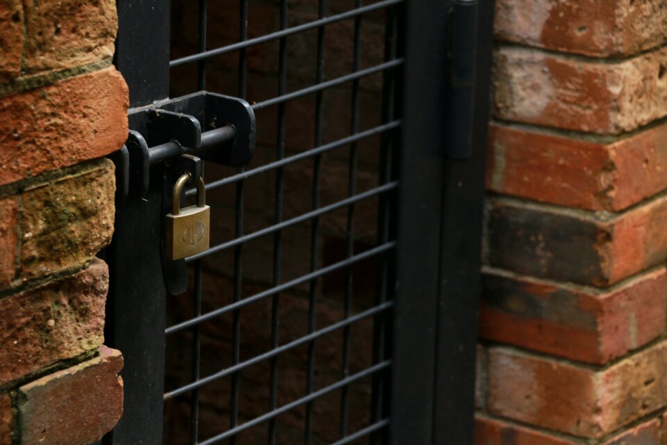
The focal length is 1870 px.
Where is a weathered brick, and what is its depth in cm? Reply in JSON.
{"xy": [546, 243], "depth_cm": 211.6}
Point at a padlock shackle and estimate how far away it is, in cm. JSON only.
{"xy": [180, 191], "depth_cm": 161.0}
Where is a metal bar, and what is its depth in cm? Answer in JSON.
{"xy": [276, 351], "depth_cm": 187.6}
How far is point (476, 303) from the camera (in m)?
2.166
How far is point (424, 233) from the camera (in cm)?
208.3
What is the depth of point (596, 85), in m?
2.046
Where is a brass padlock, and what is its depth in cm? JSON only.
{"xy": [187, 223], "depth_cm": 162.8}
